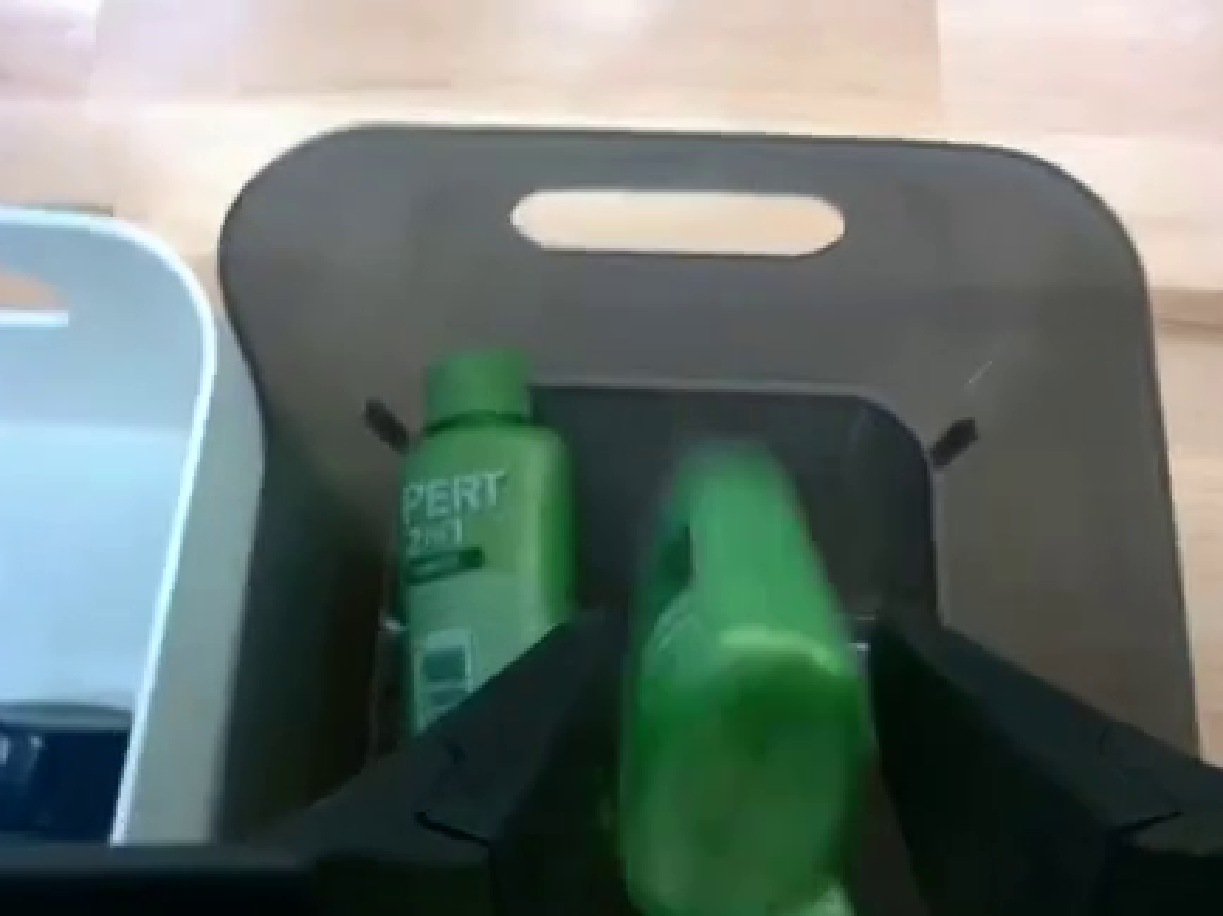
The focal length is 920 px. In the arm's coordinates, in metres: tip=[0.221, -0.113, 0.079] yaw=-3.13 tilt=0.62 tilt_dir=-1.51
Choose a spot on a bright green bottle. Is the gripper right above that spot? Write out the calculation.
Bright green bottle: pixel (734, 691)
Where the gripper would land: (763, 662)
Offset right in the image: about -0.004 m
Offset up in the image: about -0.005 m
Image right, in the arm's axes = (cos(yaw), sin(yaw)) = (cos(-3.13), sin(-3.13)) = (-1.000, -0.012)
Image up, in the arm's axes = (-sin(yaw), cos(yaw)) = (0.012, -1.000)
Move = offset right * image right + offset up * image up = -0.004 * (-1.000, -0.012) + (-0.005) * (0.012, -1.000) = (0.004, 0.005) m
Target = tip + move = (0.221, -0.113) + (0.004, 0.005) = (0.225, -0.108) m
Length of the move = sqrt(0.004^2 + 0.005^2) = 0.006 m
Lined up (within 0.02 m)? 0.006 < 0.02, so yes
